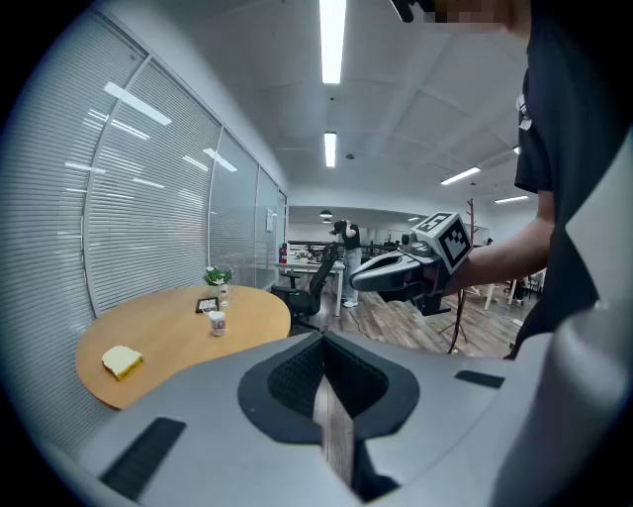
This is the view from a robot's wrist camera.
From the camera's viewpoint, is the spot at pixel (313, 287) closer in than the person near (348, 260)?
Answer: Yes
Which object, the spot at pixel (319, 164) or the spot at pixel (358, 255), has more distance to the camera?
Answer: The spot at pixel (319, 164)
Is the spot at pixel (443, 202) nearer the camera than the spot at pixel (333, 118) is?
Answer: No
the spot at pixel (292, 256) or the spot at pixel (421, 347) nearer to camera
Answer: The spot at pixel (421, 347)
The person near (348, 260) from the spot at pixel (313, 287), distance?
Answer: Roughly 98 centimeters
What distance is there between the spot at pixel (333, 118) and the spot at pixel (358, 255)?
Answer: Roughly 245 centimeters
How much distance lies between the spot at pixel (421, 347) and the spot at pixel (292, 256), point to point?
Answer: Roughly 204 centimeters
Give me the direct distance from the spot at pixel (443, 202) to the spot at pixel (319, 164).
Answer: Roughly 392 centimeters
